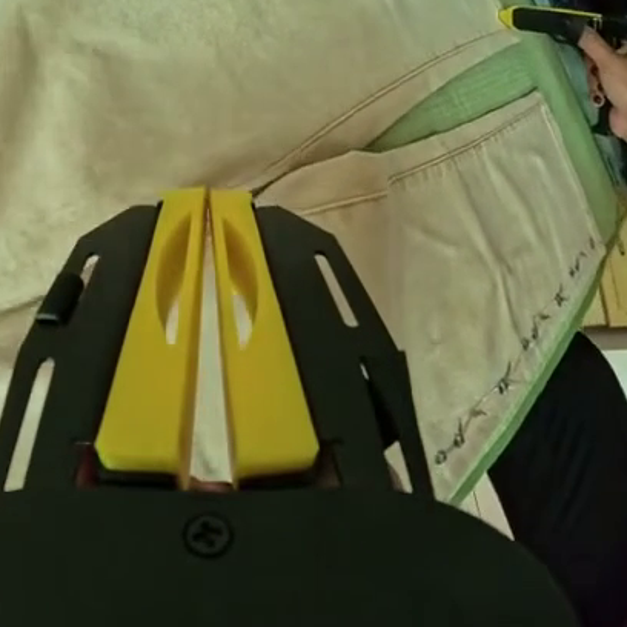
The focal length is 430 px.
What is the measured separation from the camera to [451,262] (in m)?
0.467

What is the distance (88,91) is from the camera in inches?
9.59

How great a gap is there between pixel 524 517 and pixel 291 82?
0.751 metres

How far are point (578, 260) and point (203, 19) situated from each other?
70.1 cm

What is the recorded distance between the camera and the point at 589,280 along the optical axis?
0.710 m

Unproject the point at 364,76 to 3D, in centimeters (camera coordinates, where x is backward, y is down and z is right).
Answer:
(-41.0, -24.2, 6.3)

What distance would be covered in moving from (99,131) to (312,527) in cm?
28.1

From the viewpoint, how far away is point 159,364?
0.076m

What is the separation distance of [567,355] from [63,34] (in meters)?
0.795

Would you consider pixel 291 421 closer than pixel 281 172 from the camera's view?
Yes

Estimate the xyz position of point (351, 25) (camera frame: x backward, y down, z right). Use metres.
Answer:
(-0.407, -0.308, 0.055)

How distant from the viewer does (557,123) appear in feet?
2.359

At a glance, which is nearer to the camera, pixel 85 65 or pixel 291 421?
pixel 291 421

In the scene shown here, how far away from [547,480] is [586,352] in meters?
0.212

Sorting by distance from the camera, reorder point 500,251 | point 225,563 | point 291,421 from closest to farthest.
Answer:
point 225,563 < point 291,421 < point 500,251

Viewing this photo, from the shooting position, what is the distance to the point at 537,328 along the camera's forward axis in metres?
0.588

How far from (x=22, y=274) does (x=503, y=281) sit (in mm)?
519

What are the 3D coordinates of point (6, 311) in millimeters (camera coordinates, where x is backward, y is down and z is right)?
(-217, 7, -180)

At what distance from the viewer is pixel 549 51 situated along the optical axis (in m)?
0.781

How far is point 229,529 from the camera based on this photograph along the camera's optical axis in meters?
0.056

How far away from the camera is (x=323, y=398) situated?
0.256ft

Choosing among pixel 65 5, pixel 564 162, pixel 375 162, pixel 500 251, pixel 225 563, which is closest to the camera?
pixel 225 563
